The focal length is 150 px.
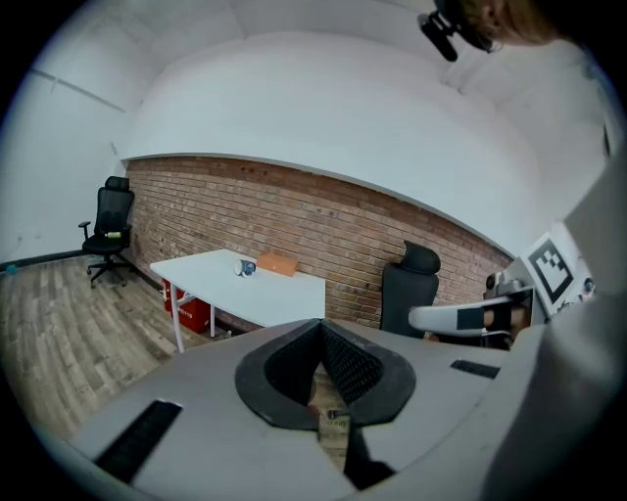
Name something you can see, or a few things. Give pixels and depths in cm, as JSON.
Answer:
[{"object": "red brick wall", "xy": [293, 215], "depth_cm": 96.9}]

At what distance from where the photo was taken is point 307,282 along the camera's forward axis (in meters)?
0.858

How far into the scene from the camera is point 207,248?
1034mm

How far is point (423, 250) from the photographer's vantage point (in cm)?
76.1

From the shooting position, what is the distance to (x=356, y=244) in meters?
0.961

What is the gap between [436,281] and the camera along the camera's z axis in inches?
31.81

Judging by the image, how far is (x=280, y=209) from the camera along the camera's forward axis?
0.970 m

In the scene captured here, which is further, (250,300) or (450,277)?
(450,277)

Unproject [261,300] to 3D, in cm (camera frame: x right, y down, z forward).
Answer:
(-20.9, 20.2, 53.5)

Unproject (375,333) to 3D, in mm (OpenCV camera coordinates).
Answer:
(40, 57, 87)

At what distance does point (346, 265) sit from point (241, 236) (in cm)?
77.1

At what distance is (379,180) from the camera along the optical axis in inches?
30.59

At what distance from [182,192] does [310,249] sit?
124.4 cm

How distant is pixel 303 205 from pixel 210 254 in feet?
2.235

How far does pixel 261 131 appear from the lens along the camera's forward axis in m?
0.781

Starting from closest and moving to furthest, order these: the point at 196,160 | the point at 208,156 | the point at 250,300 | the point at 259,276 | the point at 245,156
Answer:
the point at 250,300
the point at 259,276
the point at 245,156
the point at 208,156
the point at 196,160

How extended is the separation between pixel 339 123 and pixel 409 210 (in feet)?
2.431

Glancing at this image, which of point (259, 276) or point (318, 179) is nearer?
point (259, 276)
